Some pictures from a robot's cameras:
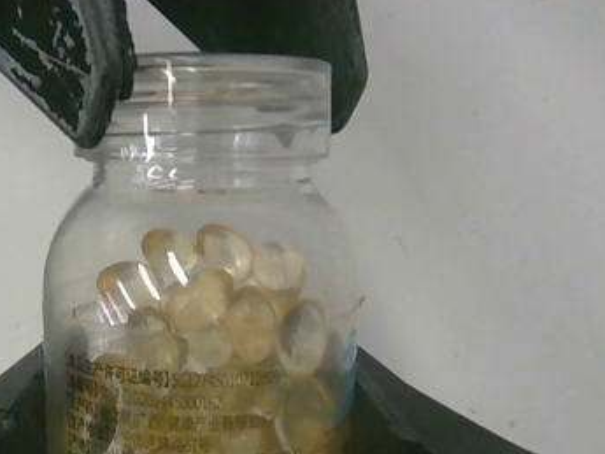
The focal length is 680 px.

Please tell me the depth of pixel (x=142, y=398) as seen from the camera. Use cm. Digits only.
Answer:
8.6
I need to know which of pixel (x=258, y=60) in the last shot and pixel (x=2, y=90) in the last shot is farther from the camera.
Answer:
pixel (x=2, y=90) in the last shot
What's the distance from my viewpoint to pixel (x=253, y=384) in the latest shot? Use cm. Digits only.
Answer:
9.0
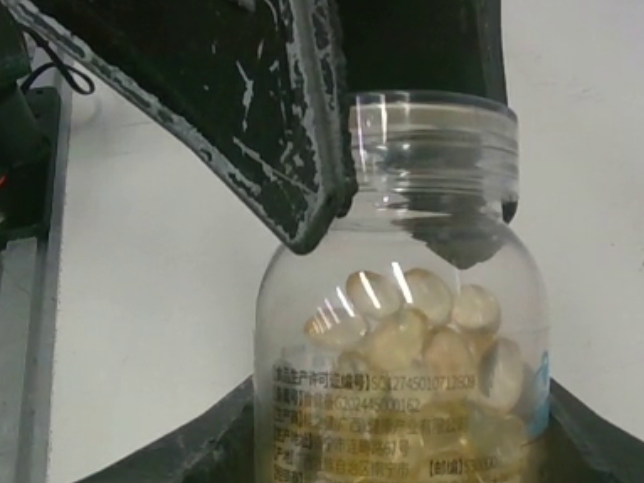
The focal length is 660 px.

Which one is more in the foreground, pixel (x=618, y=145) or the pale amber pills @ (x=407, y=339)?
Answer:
pale amber pills @ (x=407, y=339)
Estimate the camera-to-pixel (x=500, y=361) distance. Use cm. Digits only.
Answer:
9.4
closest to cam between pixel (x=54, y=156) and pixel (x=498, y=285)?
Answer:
pixel (x=498, y=285)
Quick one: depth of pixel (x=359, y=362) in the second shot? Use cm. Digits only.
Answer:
9.2
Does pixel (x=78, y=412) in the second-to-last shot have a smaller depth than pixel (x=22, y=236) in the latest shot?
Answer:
Yep
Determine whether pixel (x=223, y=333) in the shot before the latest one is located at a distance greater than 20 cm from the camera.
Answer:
Nope
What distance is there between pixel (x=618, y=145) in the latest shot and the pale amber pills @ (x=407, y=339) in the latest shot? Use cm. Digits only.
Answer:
53.5
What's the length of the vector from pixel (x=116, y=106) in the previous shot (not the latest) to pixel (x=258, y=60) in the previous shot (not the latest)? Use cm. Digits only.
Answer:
2.1
